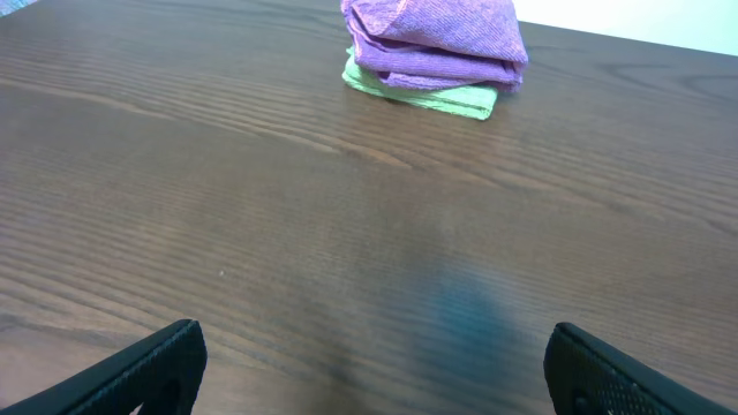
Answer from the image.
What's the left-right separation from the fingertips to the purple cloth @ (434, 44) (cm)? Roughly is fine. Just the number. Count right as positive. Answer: +5
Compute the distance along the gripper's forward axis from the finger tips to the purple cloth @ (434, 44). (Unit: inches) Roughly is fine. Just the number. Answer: 10
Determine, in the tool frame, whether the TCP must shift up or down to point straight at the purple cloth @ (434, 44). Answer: up
